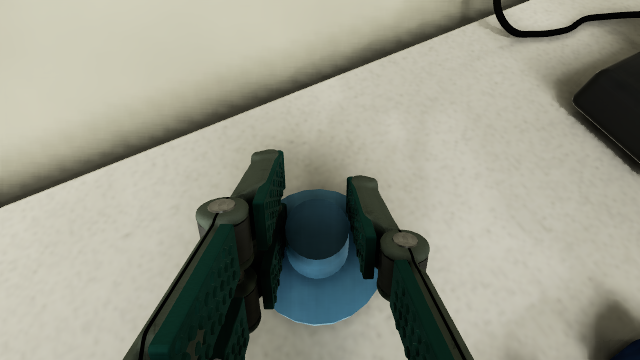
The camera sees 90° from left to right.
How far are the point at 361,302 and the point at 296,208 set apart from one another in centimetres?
5.5

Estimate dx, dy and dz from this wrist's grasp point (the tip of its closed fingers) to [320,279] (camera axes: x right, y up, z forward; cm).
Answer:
(0.2, -3.2, 1.5)

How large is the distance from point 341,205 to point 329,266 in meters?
0.04

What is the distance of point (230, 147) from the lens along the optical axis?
24.9cm

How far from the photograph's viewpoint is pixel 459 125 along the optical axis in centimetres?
26.0

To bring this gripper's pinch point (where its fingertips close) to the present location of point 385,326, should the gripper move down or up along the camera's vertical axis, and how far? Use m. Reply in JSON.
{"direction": "down", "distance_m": 0.074}

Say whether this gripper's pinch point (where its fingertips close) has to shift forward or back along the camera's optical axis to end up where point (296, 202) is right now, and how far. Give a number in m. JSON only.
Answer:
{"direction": "forward", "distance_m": 0.037}

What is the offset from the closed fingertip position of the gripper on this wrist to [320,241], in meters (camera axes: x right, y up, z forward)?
(0.002, -0.010, -0.005)

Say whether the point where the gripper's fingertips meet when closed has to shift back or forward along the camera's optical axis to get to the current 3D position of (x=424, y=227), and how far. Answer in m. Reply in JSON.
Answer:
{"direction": "forward", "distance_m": 0.088}

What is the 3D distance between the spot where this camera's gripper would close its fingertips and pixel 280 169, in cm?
2.4

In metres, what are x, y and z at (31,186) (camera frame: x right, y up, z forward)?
(-0.224, -0.005, 0.247)

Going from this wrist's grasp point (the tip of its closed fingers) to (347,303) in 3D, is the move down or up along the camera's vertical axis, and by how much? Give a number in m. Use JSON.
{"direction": "down", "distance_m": 0.043}

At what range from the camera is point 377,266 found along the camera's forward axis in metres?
0.11

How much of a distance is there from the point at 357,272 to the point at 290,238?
4.3cm

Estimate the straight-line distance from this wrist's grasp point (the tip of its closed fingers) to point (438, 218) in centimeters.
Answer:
12.4

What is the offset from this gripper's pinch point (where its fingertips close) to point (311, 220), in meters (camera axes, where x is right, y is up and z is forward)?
(-0.002, -0.002, -0.001)

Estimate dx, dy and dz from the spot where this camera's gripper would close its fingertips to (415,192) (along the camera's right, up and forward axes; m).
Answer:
(0.071, 0.005, 0.100)

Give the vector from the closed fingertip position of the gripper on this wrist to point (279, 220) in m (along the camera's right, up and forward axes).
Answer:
(-0.016, -0.003, 0.003)

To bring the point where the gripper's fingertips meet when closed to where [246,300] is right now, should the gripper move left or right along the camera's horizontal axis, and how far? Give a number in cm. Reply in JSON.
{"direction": "left", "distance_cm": 2.1}

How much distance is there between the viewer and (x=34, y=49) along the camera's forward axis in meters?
0.17
